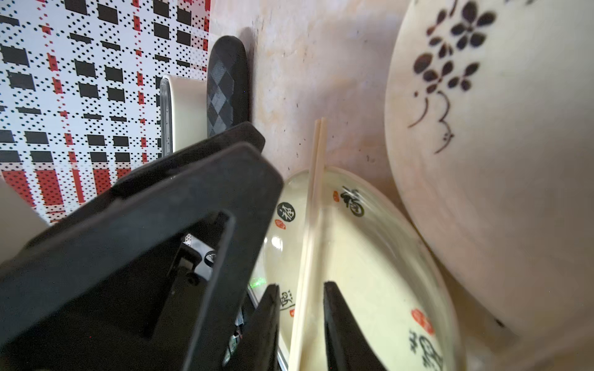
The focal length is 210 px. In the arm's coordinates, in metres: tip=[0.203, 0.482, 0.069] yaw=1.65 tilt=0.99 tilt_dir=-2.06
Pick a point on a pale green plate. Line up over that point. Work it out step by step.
Pale green plate: at (369, 257)
Spot straight below the gripper: (361, 274)
Offset right in the image: about 0.005 m
Offset up in the image: about 0.012 m
Image right, in the arm's axes = (cos(yaw), sin(yaw)) = (cos(1.65), sin(1.65)) = (-0.079, 0.997)
Image up, in the arm's axes = (-sin(yaw), cos(yaw)) = (-0.997, -0.079)
Move = offset right * image right + offset up * image up = 0.005 * (-0.079, 0.997) + 0.012 * (-0.997, -0.079) = (-0.012, 0.004) m
Target = tip + move = (0.203, 0.482) + (-0.012, 0.004) = (0.191, 0.486) m
Distance to move = sqrt((-0.012)^2 + 0.004^2) = 0.013 m
Lined up before moving (within 0.02 m)? 0.013 < 0.02, so yes
